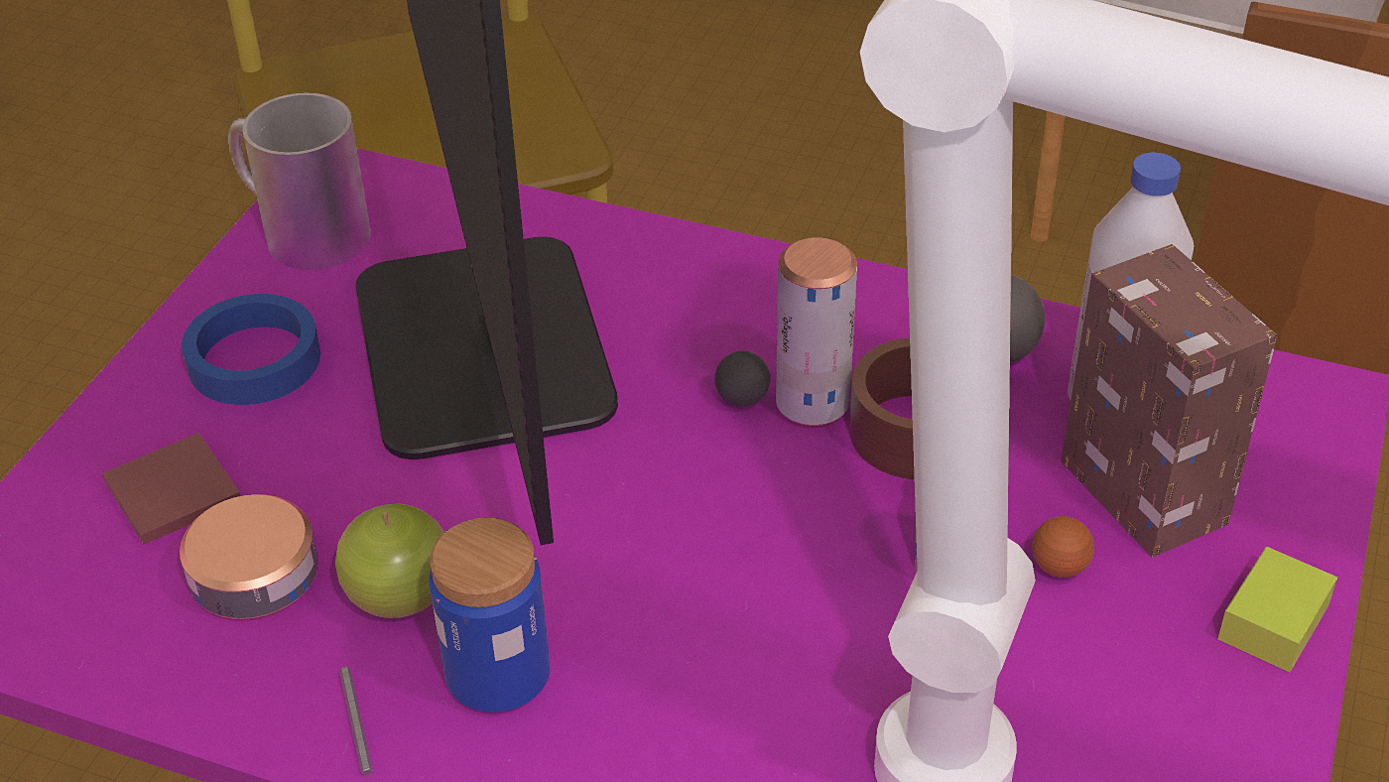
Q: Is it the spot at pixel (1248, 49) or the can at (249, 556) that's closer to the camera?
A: the spot at pixel (1248, 49)
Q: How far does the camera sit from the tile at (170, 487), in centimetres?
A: roughly 127.4 centimetres
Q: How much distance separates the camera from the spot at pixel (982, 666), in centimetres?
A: roughly 97.4 centimetres
